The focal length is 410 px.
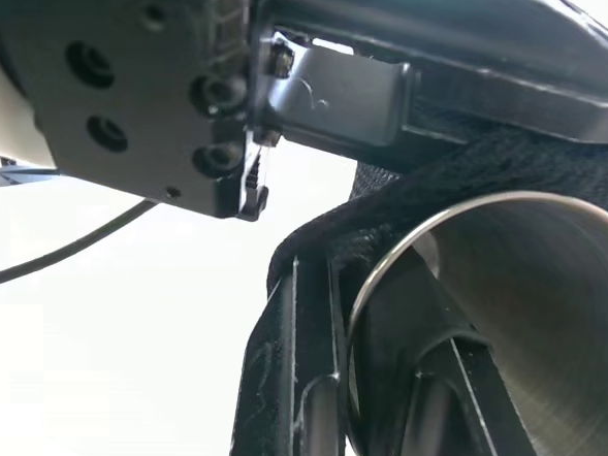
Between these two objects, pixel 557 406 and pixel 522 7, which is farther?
pixel 557 406

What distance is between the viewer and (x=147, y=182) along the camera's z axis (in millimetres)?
73

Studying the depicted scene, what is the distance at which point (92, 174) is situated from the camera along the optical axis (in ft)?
0.243

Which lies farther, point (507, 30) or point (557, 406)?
point (557, 406)

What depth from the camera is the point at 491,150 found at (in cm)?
6.8

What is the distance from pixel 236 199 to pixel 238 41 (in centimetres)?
3.0

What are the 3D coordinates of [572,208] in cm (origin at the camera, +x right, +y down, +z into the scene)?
(4.9, -0.4, 7.5)

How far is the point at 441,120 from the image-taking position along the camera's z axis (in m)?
0.069

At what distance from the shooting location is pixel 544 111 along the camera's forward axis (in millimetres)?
65

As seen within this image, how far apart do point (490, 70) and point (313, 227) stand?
0.041 metres

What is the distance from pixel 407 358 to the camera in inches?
2.40

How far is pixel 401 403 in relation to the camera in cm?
6.1

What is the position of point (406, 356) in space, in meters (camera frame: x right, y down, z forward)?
(0.015, 0.019, 0.061)

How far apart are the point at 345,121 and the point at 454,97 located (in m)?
0.023

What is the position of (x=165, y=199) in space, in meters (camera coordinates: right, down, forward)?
(-0.025, -0.005, 0.075)

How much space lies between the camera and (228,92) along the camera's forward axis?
0.060m

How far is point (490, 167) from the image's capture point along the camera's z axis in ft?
0.229

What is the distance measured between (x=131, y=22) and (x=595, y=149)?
0.253 ft

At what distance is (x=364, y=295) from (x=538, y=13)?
51mm
